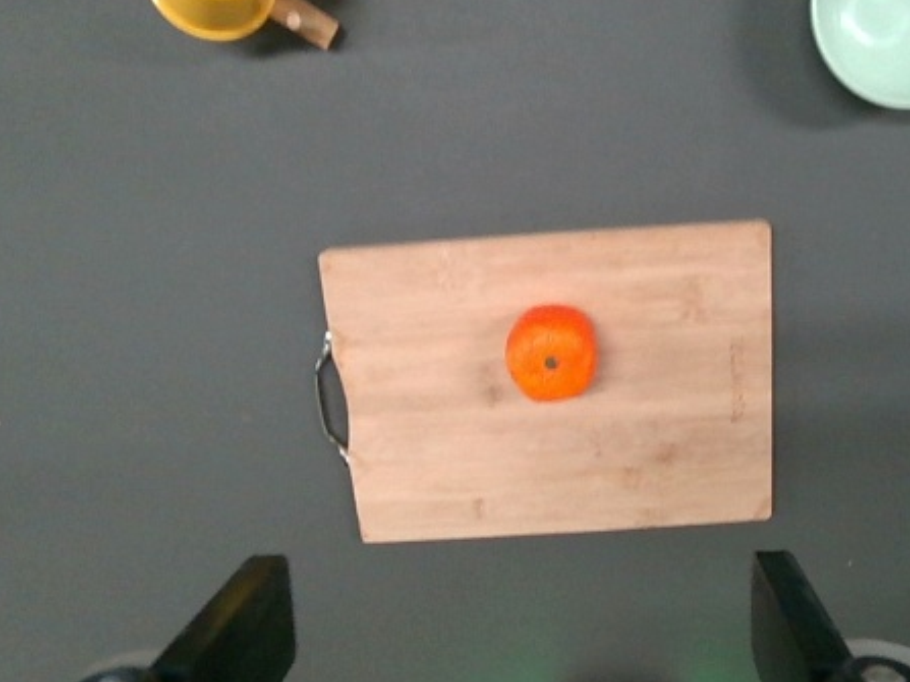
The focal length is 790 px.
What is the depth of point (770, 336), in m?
0.590
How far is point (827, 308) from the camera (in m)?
0.600
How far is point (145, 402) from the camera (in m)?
0.616
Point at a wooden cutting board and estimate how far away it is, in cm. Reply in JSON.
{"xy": [691, 420], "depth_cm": 60.9}
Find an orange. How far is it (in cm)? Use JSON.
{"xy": [552, 353], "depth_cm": 53.5}
